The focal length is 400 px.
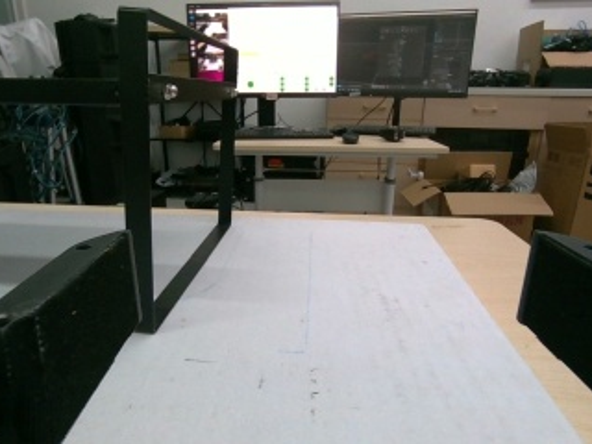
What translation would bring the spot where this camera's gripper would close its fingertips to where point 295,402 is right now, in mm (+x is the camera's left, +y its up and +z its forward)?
(8, -80, 80)

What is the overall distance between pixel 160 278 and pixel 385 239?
0.218 metres

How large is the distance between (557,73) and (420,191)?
1076 mm

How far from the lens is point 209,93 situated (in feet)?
0.982

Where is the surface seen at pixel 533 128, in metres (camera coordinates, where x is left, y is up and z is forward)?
(-1.379, 0.543, 2.338)

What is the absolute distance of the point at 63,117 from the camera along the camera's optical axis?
7.119ft

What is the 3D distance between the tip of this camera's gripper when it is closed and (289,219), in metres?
0.355

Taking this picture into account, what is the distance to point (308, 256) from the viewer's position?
36.1cm

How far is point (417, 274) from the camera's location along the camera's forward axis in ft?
1.078

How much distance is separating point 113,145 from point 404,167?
1706 millimetres

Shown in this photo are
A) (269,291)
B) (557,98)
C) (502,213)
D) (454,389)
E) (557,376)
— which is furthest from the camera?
(557,98)

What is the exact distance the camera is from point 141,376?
0.207m

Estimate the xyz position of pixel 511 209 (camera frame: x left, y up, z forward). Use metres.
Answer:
(-1.091, 0.061, 2.045)

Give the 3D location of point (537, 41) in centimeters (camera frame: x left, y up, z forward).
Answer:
(-145.6, 108.9, 242.5)

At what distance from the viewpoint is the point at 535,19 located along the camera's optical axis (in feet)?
8.646

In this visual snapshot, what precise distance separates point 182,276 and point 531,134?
8.489ft

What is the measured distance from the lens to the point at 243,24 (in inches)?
62.53

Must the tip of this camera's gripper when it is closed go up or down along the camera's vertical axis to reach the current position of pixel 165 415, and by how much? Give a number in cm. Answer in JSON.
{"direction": "down", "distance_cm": 8.2}

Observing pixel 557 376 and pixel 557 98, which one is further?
pixel 557 98

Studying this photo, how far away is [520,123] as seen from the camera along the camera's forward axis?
2340 millimetres

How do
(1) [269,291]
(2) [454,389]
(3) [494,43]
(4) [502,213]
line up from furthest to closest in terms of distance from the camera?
(3) [494,43]
(4) [502,213]
(1) [269,291]
(2) [454,389]

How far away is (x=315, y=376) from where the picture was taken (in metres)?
0.210

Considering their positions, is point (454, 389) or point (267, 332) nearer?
point (454, 389)

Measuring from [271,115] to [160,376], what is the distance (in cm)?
165.0

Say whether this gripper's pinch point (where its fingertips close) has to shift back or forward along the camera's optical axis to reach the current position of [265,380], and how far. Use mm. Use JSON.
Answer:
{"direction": "forward", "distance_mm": 94}

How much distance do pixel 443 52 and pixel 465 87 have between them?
0.530 ft

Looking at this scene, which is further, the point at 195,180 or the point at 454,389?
the point at 195,180
